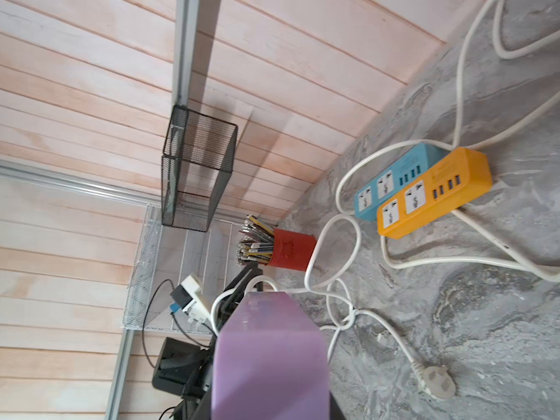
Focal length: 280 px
closer to viewer the plug at (437,384) vs the red pencil cup at (293,245):
plug
the red pencil cup at (293,245) distance from the plug at (437,384) (inches):
16
the red pencil cup at (293,245) width across (inches):
4
